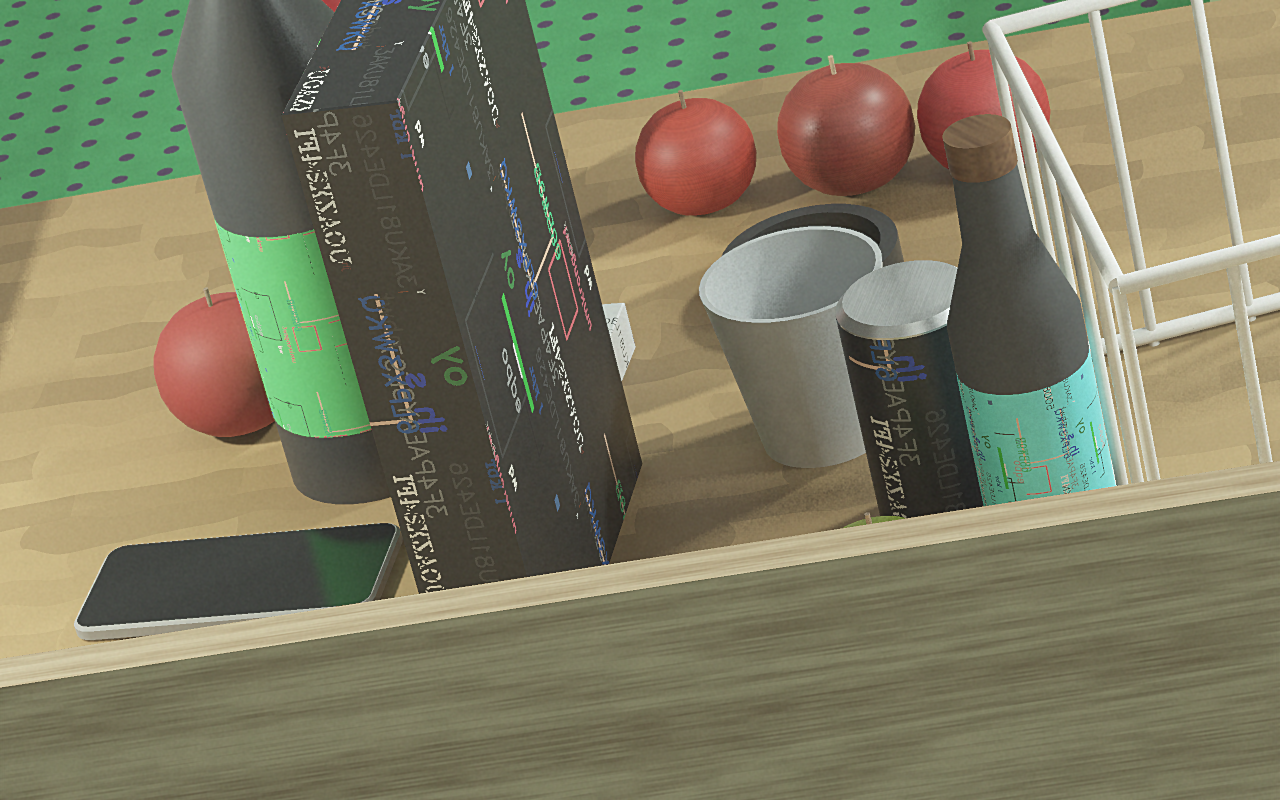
Depth-wise, of the surface at column 1133, row 597 and the can at column 908, row 389, the nearer is the surface at column 1133, row 597.
Depth-wise, of the surface at column 951, row 41 and the phone at column 235, row 579, the nearer is the phone at column 235, row 579.
Depth-wise, of the box at column 465, row 288 and the surface at column 1238, row 595, the nearer is the surface at column 1238, row 595.
Depth-wise, of the surface at column 872, row 207 and the surface at column 437, row 562, the nearer is the surface at column 437, row 562.
